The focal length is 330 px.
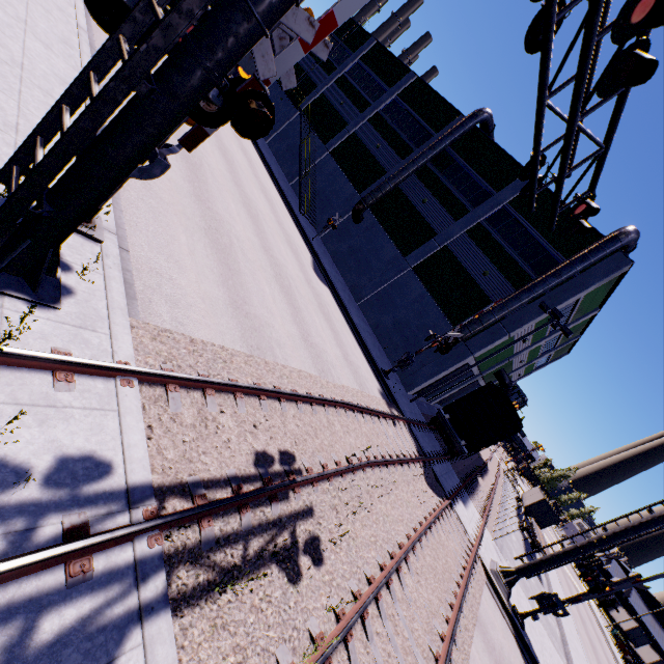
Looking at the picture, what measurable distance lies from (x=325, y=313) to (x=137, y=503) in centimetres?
1395

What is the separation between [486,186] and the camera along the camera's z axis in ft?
79.5

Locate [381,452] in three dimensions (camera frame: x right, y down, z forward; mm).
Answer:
(1806, 4428, 12164)

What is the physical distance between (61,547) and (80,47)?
13508mm

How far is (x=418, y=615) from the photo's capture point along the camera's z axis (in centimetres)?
796

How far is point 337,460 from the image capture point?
29.5 ft

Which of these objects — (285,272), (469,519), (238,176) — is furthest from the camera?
(238,176)

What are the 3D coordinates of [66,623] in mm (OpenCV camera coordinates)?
(-2308, 2534, 2891)

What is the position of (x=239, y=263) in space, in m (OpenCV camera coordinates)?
(-3.22, -2.39, 11.51)

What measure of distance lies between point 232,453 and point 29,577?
3086 millimetres

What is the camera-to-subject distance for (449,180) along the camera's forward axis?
84.8ft

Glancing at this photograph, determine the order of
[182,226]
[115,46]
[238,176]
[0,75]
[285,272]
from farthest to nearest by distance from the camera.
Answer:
[238,176], [285,272], [182,226], [0,75], [115,46]

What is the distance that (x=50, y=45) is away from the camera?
27.8 ft

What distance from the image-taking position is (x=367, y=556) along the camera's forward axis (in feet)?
24.6

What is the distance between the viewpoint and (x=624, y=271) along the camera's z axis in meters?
19.5

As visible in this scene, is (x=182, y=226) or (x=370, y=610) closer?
(x=370, y=610)

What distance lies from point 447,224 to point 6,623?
88.3 ft

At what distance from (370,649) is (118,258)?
27.5ft

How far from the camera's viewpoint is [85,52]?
10.0 meters

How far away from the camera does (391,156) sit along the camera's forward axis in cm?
2891

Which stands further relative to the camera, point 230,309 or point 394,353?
point 394,353

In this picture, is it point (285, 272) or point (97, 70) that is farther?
point (285, 272)

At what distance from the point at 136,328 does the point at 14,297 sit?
1.72 m
